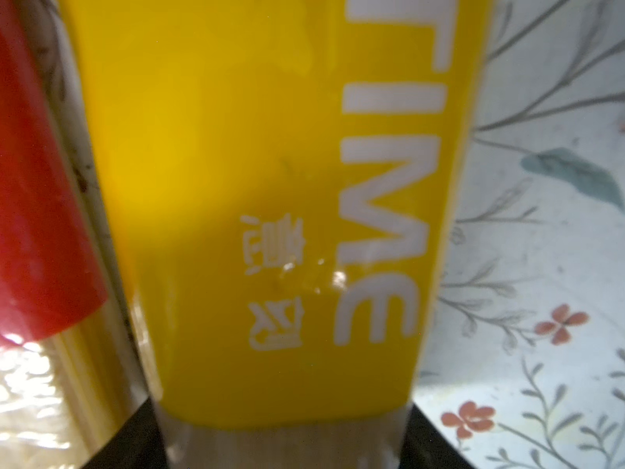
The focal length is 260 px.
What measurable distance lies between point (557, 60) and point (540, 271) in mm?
54

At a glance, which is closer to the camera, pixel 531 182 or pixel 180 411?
pixel 180 411

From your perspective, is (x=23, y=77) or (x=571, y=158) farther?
(x=571, y=158)

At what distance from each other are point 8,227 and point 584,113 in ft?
0.46

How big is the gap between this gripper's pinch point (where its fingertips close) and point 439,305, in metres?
0.06

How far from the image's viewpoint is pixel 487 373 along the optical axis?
0.338 ft

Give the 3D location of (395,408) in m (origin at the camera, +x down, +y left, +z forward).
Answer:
(0.042, -0.021, 0.072)

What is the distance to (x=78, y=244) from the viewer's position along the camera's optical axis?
2.50 inches

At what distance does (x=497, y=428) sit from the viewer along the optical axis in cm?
11.4

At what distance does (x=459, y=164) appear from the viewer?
0.242 ft

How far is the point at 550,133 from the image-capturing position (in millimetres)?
76

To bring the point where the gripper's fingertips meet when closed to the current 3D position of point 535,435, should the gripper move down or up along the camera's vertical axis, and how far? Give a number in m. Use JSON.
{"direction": "down", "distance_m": 0.024}

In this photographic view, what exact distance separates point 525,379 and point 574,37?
0.327 ft

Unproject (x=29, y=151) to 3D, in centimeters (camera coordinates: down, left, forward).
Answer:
(-1.8, 6.5, 5.2)

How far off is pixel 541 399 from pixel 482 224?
0.07 m

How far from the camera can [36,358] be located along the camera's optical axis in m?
0.06

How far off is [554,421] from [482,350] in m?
0.05

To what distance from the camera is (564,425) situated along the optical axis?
0.377 feet

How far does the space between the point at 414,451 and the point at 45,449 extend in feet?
0.32

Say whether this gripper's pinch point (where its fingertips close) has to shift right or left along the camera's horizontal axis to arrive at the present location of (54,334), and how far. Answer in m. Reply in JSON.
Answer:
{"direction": "left", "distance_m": 0.054}

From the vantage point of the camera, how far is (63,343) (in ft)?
0.20

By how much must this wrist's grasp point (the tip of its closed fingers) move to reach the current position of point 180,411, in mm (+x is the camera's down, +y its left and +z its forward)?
(-11, 19, -37)

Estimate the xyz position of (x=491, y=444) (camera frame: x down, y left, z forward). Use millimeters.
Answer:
(79, -71, 117)

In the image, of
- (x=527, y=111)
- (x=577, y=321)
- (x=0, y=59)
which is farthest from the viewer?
(x=577, y=321)

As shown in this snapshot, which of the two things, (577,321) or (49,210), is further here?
(577,321)

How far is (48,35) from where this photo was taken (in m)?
0.06

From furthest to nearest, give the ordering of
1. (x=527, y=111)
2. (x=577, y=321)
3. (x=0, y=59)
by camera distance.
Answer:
(x=577, y=321)
(x=527, y=111)
(x=0, y=59)
